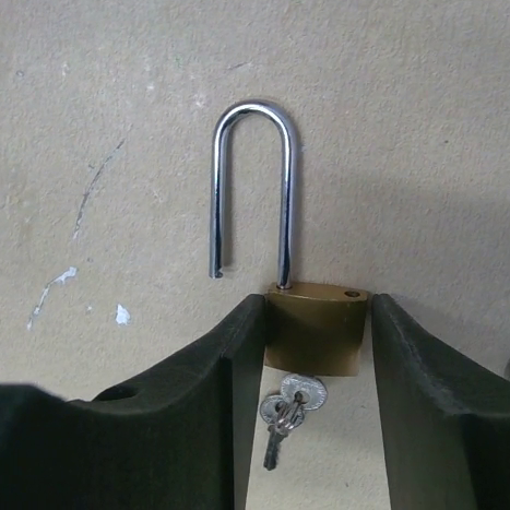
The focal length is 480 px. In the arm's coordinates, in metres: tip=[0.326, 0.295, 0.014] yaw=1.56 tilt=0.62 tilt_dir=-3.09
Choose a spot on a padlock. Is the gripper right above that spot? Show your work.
Padlock: pixel (316, 312)
Spot straight below the gripper: (318, 303)
Error right in the picture ≈ 0.000 m
Error up in the picture ≈ 0.002 m
Picture right, in the arm's axes = (cos(yaw), sin(yaw)) = (cos(1.56), sin(1.56)) = (0.011, 1.000)
Picture up, in the arm's axes = (-sin(yaw), cos(yaw)) = (-1.000, 0.011)
Move = error right × picture right + error up × picture up = 0.000 × (0.011, 1.000) + 0.002 × (-1.000, 0.011) = (-0.002, 0.000) m
Target = tip + move = (0.326, 0.295) + (-0.002, 0.000) = (0.324, 0.295) m
Distance to move = √((-0.002)² + 0.000²) = 0.002 m
Lined up (within 0.02 m)? 0.002 < 0.02, so yes
